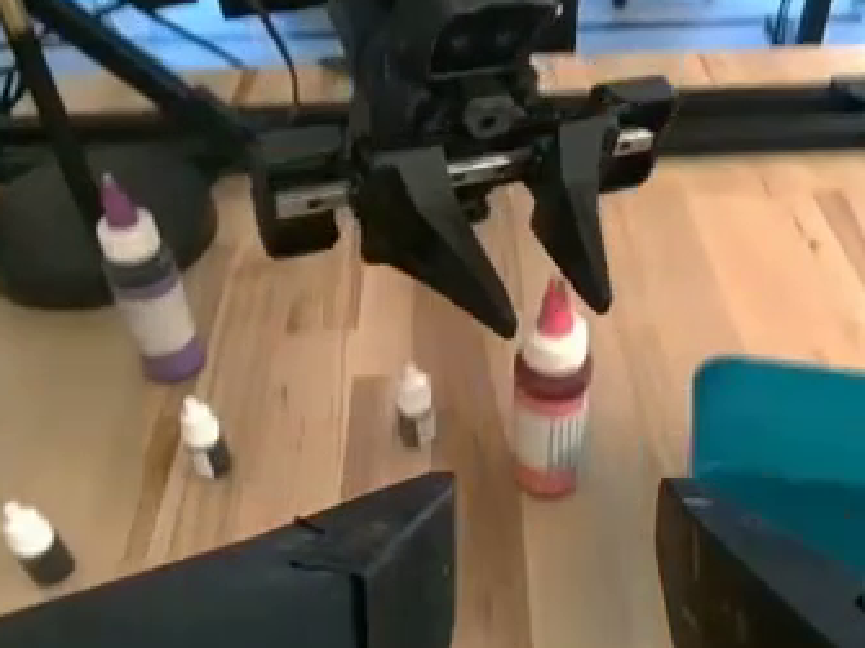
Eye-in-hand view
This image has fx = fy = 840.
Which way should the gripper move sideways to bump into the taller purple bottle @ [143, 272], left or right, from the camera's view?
left
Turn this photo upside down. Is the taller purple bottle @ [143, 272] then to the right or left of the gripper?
right
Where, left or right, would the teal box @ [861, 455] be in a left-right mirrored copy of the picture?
left
